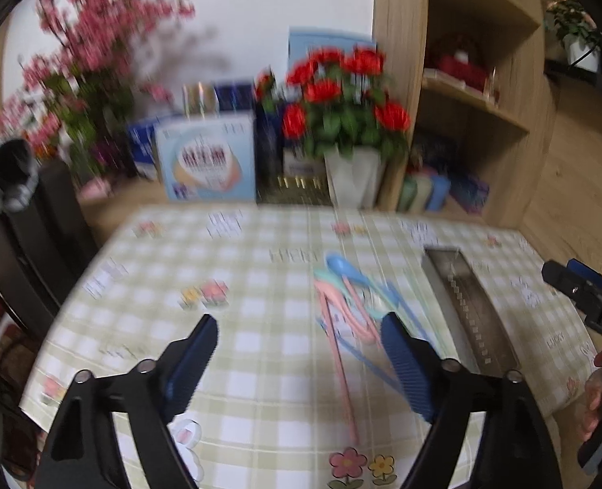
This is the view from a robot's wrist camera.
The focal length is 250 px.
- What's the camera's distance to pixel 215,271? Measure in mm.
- 413 millimetres.
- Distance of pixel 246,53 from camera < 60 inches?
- Yes.
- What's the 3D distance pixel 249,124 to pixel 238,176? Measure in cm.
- 14.7 centimetres.
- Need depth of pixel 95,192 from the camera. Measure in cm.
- 70.9 centimetres.
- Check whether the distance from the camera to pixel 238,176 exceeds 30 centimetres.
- Yes.
